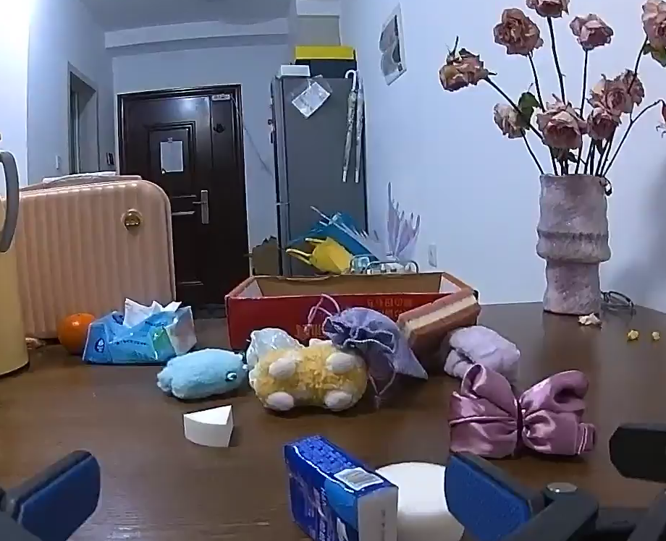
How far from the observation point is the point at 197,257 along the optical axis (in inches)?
197.94

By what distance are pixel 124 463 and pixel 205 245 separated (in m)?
4.789

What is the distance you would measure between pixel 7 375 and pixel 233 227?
4.530 m

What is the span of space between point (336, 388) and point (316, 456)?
191 mm

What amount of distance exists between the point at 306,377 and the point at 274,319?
23.7 cm

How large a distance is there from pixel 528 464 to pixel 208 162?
4909mm

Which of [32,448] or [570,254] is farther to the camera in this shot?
[570,254]

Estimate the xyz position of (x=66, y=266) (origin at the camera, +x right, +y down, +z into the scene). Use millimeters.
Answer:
(-392, -12, 733)

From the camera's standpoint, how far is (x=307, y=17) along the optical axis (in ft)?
12.767

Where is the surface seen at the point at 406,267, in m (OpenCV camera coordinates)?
(0.346, -0.018, 2.543)

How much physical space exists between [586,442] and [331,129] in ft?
10.479

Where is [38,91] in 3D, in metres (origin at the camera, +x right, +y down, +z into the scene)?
(-1.720, -1.123, 2.783)

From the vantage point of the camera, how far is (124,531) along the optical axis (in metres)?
0.279

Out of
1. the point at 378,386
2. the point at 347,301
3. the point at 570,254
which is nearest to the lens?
the point at 378,386

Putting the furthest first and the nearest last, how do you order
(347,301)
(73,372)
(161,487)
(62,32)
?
(62,32) → (347,301) → (73,372) → (161,487)

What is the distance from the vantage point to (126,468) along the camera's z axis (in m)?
0.360

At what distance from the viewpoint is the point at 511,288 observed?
5.191 feet

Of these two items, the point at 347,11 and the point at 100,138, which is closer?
the point at 347,11

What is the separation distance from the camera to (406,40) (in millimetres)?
2369

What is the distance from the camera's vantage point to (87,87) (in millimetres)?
3868

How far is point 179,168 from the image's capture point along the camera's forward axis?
4.908 m

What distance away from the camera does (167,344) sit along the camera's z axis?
0.639 meters

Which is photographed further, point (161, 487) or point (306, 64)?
point (306, 64)
